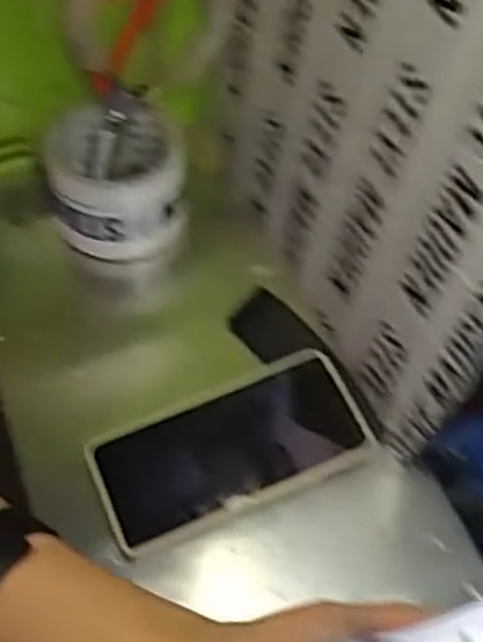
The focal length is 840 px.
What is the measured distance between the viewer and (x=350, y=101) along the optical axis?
0.485m

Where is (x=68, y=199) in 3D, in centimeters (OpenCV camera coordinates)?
(-12.0, -8.5, 58.7)

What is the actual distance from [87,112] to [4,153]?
8.2cm

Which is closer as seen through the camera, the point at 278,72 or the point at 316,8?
the point at 316,8

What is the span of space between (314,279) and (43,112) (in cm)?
24.2

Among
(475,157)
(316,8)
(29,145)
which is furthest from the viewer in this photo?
(29,145)

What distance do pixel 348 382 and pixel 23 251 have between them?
0.983 ft

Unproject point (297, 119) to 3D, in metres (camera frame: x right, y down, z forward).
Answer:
(0.037, -0.133, 0.554)

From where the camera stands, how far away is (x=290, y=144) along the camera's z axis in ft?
1.888

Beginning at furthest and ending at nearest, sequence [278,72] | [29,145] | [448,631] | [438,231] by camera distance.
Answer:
[29,145]
[278,72]
[438,231]
[448,631]

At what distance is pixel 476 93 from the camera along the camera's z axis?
0.379m

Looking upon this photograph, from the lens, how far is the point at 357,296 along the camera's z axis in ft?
1.752

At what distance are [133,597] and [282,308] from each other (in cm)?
25.5

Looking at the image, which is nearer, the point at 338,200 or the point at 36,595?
the point at 36,595

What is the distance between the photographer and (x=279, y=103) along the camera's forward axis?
57.3 centimetres

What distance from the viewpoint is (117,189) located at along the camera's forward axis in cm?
57.5

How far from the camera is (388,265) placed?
0.492 meters

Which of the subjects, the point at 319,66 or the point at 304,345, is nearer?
the point at 319,66

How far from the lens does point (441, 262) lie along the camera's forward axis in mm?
438

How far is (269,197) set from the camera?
0.632 m

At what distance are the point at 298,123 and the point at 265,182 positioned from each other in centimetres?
8.2

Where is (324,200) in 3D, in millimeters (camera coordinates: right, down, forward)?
(55, -79, 548)

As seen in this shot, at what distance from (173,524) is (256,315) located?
163 mm
